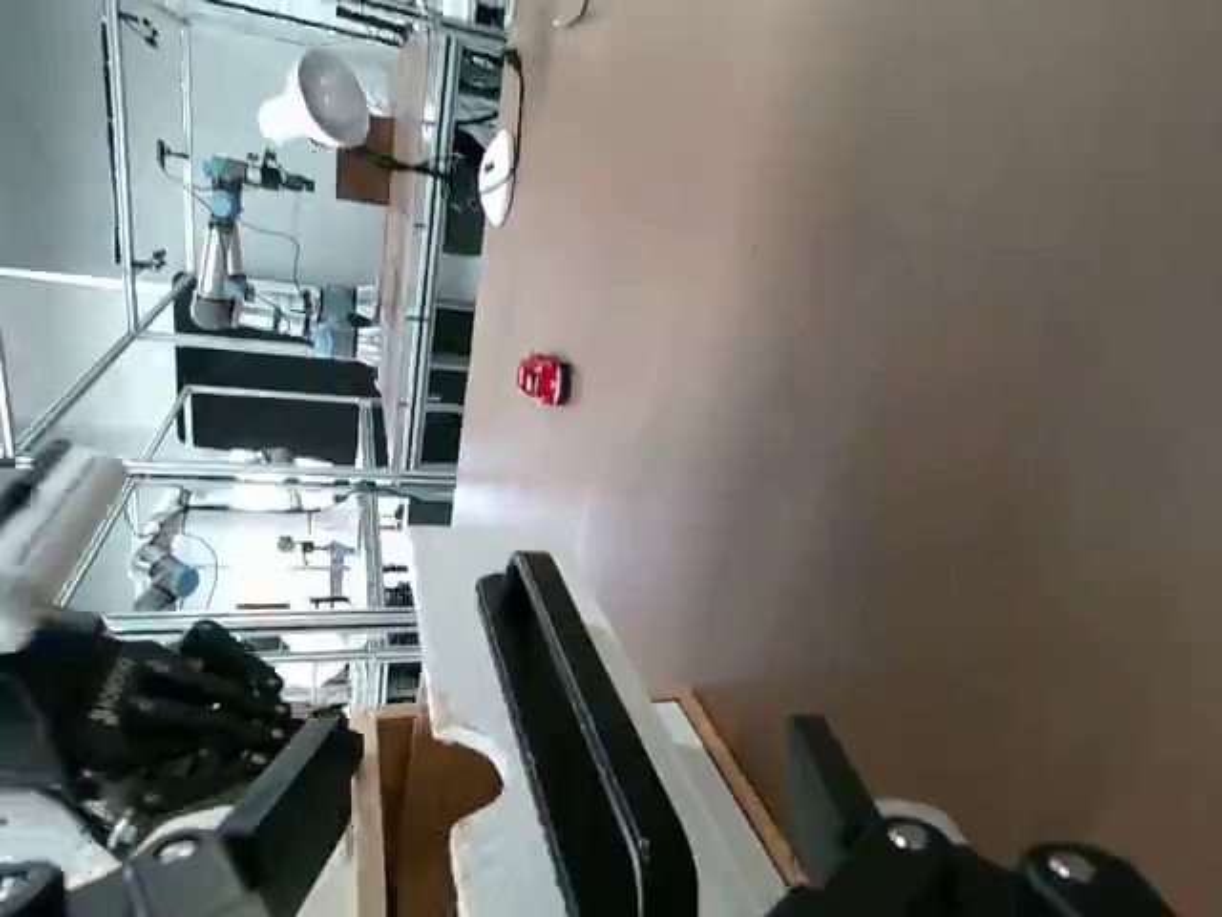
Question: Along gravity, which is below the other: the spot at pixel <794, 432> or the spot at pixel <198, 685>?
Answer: the spot at pixel <794, 432>

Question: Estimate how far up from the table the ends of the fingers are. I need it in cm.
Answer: 17.4 cm

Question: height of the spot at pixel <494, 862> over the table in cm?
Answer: 17.9 cm

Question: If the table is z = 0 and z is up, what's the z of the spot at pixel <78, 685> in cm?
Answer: 31.8 cm

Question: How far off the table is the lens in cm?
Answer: 22.4 cm

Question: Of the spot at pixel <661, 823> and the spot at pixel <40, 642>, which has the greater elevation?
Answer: the spot at pixel <40, 642>

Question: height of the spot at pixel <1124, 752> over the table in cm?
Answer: 0.0 cm

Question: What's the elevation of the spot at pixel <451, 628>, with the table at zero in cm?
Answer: 17.8 cm

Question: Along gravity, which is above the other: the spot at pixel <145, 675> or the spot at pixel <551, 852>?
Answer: the spot at pixel <145, 675>

